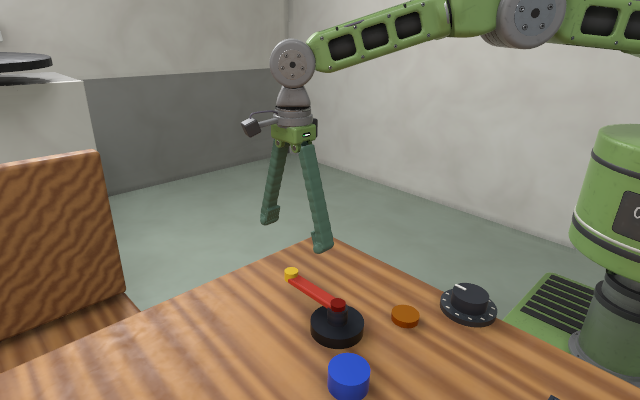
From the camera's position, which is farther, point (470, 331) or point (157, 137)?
point (157, 137)

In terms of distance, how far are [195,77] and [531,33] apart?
3213mm

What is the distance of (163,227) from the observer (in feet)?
9.052

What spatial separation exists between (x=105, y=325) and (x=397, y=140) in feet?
8.866

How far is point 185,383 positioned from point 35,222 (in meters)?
0.690

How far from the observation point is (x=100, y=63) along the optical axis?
2906mm

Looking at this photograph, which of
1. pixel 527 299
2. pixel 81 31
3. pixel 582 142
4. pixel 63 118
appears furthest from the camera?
pixel 81 31

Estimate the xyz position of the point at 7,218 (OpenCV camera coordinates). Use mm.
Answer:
(-764, 45, 990)

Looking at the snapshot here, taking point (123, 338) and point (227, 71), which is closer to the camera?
point (123, 338)

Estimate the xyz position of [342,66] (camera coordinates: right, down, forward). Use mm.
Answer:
(37, -217, 659)

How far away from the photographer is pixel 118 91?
119.70 inches

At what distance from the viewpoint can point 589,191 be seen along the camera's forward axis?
88.9 centimetres

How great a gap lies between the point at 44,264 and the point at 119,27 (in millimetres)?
2432

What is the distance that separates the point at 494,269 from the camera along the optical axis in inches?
93.36

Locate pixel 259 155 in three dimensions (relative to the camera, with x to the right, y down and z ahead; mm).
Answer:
(-622, -458, 4165)

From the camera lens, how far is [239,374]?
0.658 metres

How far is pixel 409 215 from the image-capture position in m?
3.030

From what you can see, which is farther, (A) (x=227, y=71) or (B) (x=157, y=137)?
(A) (x=227, y=71)

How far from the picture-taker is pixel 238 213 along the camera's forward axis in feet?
9.816

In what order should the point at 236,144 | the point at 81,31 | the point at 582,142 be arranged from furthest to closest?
the point at 236,144 → the point at 81,31 → the point at 582,142

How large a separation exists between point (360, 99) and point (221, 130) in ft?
4.295

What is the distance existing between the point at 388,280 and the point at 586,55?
218.9 cm

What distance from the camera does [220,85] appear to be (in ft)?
11.873
